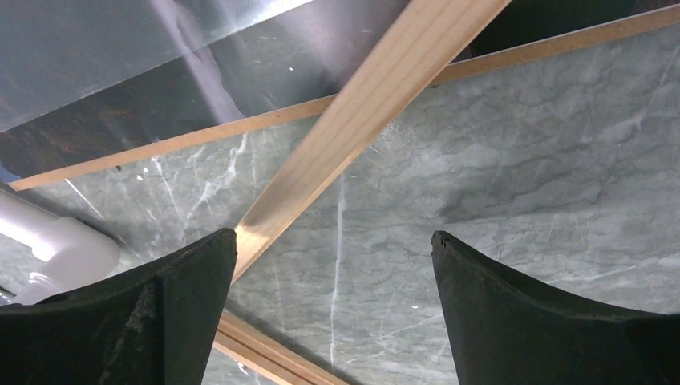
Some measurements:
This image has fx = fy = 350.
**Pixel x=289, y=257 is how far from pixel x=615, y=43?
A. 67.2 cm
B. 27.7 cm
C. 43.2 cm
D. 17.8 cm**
D

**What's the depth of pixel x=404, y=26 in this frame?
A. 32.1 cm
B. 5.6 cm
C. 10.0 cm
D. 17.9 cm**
C

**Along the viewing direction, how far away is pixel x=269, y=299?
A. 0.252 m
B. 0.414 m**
A

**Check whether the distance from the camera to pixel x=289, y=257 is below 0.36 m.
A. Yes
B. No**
A

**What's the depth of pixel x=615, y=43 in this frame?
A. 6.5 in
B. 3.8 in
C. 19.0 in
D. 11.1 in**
B

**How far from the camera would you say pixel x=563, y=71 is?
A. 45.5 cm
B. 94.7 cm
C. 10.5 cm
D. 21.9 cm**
C

